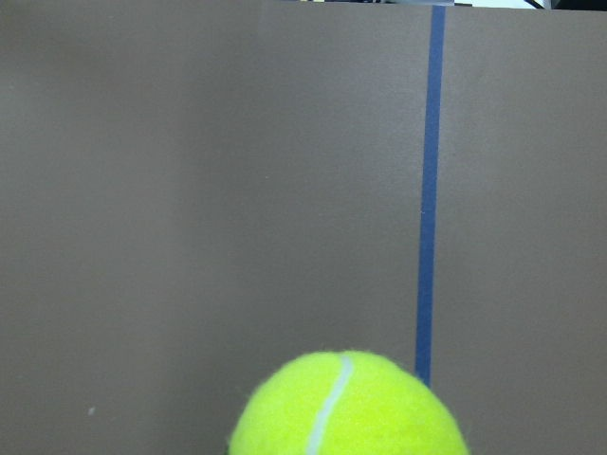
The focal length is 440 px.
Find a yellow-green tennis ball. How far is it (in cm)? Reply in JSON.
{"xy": [332, 403], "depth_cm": 10.9}
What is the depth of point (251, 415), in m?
0.12
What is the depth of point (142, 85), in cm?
37.6
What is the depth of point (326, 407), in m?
0.11
